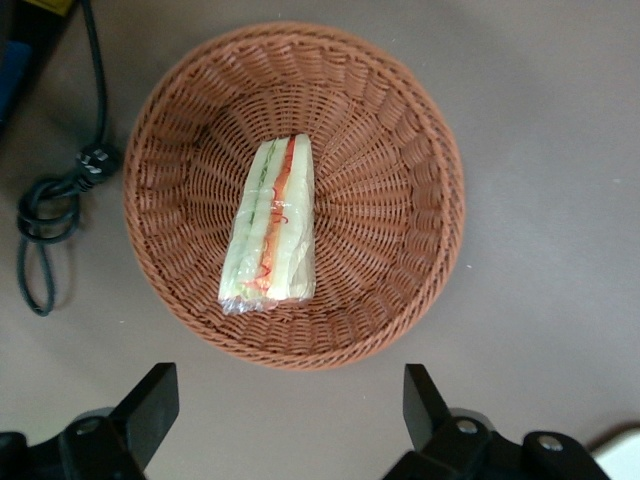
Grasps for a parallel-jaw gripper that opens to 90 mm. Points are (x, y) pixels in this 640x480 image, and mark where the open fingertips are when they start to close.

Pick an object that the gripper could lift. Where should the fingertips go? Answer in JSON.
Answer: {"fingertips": [[47, 160], [94, 207]]}

